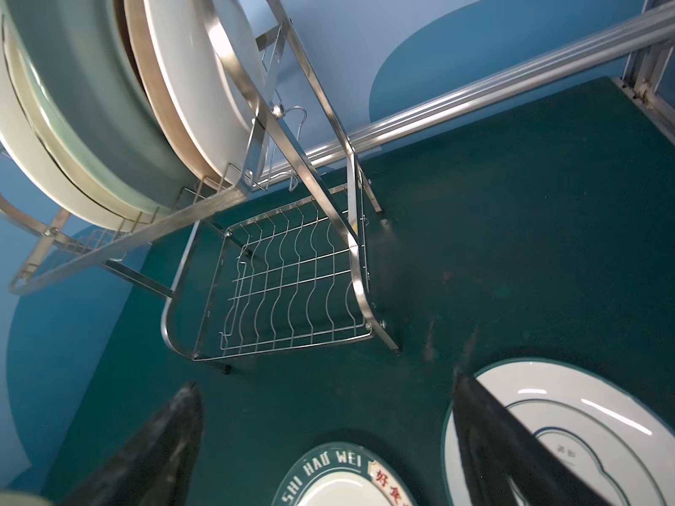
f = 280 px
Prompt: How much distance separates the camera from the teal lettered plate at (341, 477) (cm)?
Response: 36.1 cm.

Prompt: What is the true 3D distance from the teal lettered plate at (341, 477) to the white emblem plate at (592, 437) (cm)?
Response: 26.0 cm

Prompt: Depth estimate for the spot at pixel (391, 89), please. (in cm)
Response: It's 50.1 cm away.

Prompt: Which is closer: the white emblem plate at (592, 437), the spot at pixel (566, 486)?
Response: The spot at pixel (566, 486), by the look of it.

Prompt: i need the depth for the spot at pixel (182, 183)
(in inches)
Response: Somewhere near 8.3 in.

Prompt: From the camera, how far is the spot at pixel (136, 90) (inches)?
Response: It's roughly 6.6 in from the lens.

